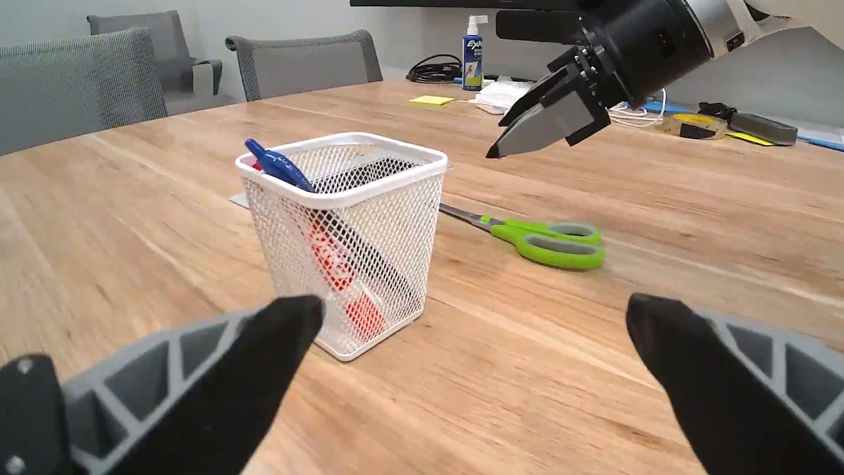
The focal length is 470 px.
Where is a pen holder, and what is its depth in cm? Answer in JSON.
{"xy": [349, 241], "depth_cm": 23.8}
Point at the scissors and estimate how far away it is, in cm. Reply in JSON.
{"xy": [563, 245], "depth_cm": 39.2}
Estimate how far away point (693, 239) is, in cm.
44.0
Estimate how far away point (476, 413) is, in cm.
23.9
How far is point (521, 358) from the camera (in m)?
0.279
